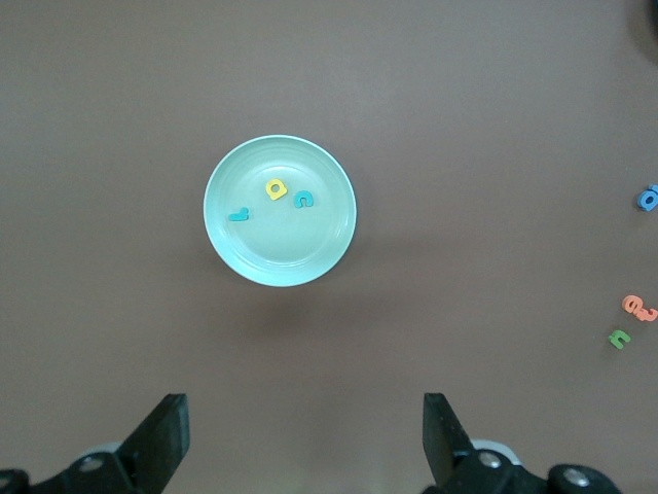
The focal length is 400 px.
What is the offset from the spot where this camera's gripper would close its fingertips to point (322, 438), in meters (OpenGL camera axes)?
(-0.005, -0.230, -0.455)

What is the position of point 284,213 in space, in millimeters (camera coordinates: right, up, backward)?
(-65, 51, -540)

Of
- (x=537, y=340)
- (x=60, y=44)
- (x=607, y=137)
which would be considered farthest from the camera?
(x=537, y=340)

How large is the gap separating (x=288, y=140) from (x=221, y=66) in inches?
4.99

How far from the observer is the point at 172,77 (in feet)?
1.652

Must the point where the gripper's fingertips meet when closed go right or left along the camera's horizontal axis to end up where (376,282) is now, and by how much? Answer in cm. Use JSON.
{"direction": "right", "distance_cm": 7.4}

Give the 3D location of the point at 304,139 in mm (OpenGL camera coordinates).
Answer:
(-36, 147, -524)

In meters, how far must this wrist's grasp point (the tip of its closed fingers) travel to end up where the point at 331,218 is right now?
0.389

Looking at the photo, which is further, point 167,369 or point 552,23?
point 167,369

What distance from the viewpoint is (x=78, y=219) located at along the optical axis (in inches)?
21.27

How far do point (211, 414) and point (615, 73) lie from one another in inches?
29.00

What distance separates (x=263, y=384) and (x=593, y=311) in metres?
0.501

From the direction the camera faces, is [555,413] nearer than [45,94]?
No

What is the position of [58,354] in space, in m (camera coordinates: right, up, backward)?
(-0.404, -0.152, -0.582)

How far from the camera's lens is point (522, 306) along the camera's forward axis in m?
0.578

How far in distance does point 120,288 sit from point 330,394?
34.2 centimetres

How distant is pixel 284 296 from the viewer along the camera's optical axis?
569 mm

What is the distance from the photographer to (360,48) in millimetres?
500

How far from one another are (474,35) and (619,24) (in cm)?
18.2

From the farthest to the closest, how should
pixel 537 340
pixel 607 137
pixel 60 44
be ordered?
1. pixel 537 340
2. pixel 607 137
3. pixel 60 44

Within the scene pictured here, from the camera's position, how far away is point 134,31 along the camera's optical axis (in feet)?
1.611

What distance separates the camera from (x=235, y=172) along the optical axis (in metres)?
0.521

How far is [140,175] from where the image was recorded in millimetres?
529

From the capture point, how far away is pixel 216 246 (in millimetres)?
525

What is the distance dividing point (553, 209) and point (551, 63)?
0.190 m

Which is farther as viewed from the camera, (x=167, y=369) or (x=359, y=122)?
(x=167, y=369)

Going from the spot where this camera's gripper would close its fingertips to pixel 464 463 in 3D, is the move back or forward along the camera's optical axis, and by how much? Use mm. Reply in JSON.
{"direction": "back", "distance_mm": 58}
